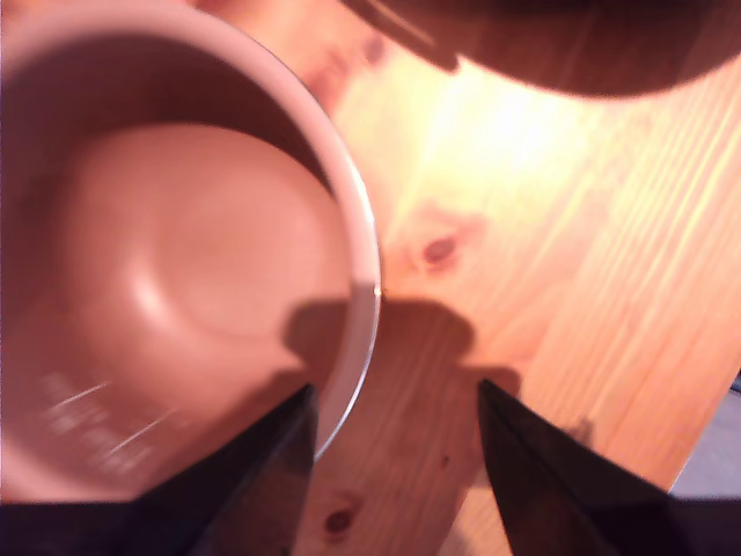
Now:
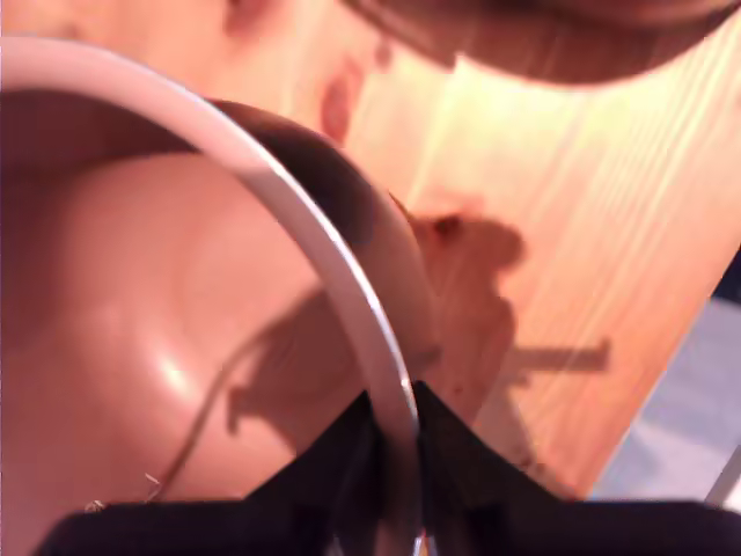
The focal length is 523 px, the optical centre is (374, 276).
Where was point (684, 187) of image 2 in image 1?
[721, 218]
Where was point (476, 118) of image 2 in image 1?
[479, 128]
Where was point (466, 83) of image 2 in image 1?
[468, 88]
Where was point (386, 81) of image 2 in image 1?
[375, 80]
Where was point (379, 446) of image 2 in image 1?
on the gripper
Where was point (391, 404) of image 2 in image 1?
moved
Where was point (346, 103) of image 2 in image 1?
[327, 104]
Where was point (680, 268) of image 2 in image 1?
[716, 315]
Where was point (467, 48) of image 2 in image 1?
[471, 50]
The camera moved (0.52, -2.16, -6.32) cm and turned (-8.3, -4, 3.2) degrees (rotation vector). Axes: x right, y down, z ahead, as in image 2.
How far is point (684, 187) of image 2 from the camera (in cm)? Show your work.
Same point in image 1: (721, 218)
Lens distortion: small
With the camera's turn undone = (721, 218) rotated by (8.3, 4, -3.2) degrees = (782, 112)
Shift in x = 782 - 684 = 98 px
Pixels from centre = 782 - 374 = 408 px
Depth = (focal length * move right - pixels from centre * move ahead) / shift = (523 * 0.52 - 408 * (-6.32)) / 98 = (271.96 - (-2578.56)) / 98 = 2850.52 / 98 = 29.1 cm
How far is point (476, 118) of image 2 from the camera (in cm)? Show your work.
Same point in image 1: (479, 128)
Lens distortion: small
With the camera's turn undone = (479, 128) rotated by (8.3, 4, -3.2) degrees = (513, 31)
Shift in y = 31 - 118 = -87 px
Pixels from centre = 31 - 276 = -245 px
Depth = (focal length * move down - pixels from centre * move ahead) / shift = (523 * (-2.16) - (-245) * (-6.32)) / (-87) = (-1129.68 - 1548.4) / (-87) = -2678.08 / (-87) = 30.8 cm
